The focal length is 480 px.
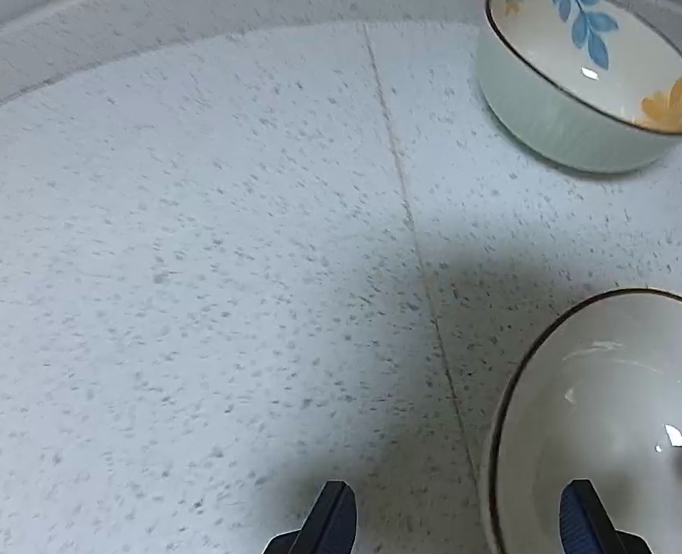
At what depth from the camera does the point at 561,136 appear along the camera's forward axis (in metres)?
0.175

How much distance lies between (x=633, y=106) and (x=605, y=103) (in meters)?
0.016

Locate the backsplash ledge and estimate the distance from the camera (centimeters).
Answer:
[140, 19], 20.8 centimeters

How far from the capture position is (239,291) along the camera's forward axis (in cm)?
16.7

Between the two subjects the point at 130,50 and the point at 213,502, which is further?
the point at 130,50

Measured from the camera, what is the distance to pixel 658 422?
0.134 m

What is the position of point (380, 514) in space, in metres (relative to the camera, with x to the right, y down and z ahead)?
(0.010, 0.073, 0.134)

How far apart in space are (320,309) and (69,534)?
121mm

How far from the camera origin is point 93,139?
20.3cm

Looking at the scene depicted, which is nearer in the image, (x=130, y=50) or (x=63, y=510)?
(x=63, y=510)

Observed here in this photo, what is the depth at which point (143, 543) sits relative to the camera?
0.422ft

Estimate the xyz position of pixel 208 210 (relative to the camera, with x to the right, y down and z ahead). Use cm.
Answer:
(-5.3, -2.7, 18.3)

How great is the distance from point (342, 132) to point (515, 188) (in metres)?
0.078

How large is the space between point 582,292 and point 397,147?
9.8 cm

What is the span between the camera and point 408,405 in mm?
150

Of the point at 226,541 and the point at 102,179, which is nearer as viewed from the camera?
the point at 226,541

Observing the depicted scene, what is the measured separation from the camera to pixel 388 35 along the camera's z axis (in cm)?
23.4

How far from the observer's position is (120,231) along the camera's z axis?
180 mm
